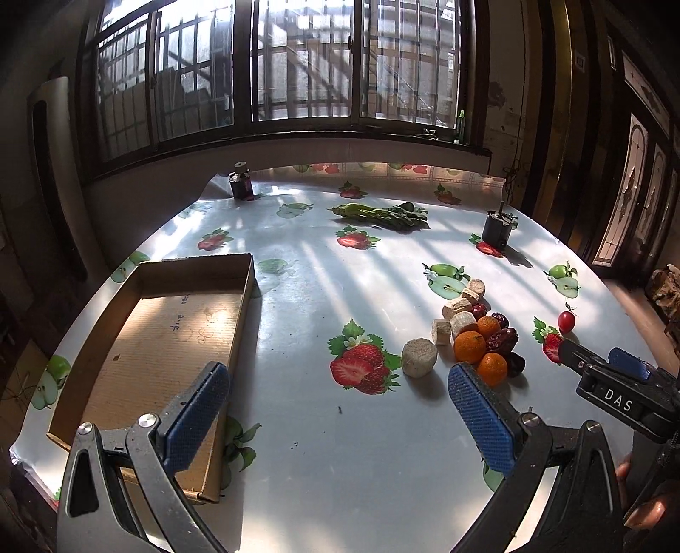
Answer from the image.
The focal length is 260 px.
The empty cardboard box at x=161, y=340 is less than 150 millimetres from camera, true?
No.

Is the dark cylinder at x=496, y=229 at less than 700 millimetres from the camera?
Yes.

What's the range from the camera to the small dark jar at x=241, y=184 (millimetres)? Don't use digits.
Six hundred twelve millimetres.

Determine whether the point at x=381, y=235 is positioned at a distance of less than 200 millimetres from the camera.
No.

Distance of the empty cardboard box at x=161, y=340 relative to the dark cylinder at x=496, y=229 (millimetres)? Don't use digits.
Five hundred seventy-two millimetres.

How far off is the point at x=147, y=214 from whoever took this picture (millimetres)? Don't use digits.
One thousand three hundred millimetres.

Between the point at x=460, y=200 and the point at x=403, y=446, which is further from where the shot was taken?
The point at x=460, y=200.

